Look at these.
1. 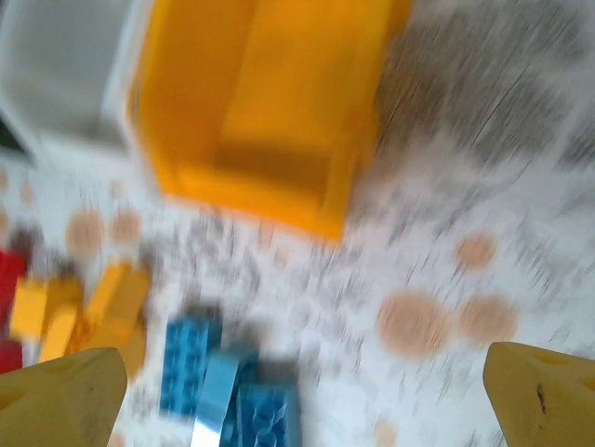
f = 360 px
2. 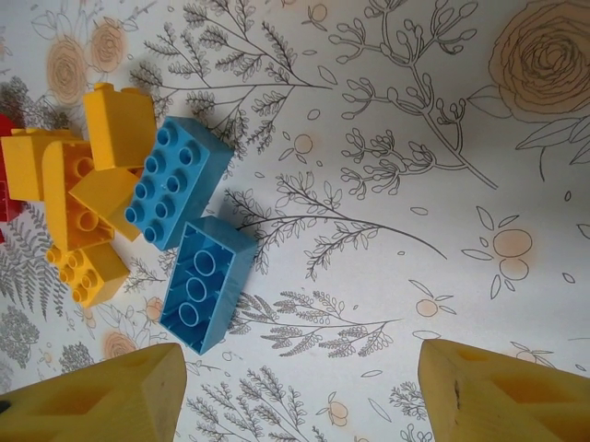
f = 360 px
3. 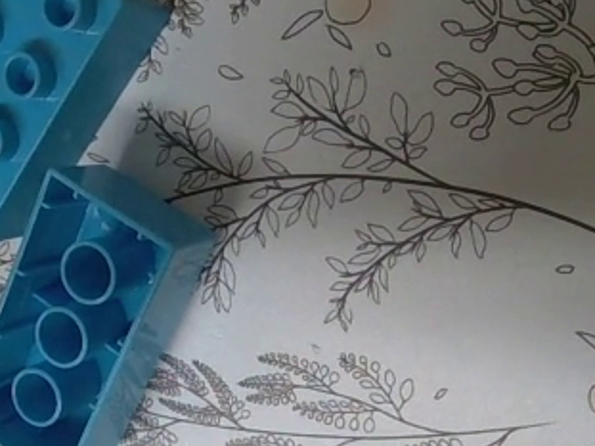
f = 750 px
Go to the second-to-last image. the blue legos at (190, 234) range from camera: 18 centimeters
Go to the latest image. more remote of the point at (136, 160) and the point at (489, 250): the point at (136, 160)
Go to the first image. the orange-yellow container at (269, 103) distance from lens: 25 centimeters
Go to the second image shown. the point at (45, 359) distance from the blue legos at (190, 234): 23 centimeters
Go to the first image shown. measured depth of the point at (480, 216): 21 centimeters
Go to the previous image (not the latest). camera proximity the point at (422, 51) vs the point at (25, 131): the point at (422, 51)
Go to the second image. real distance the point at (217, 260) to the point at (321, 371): 8 centimeters
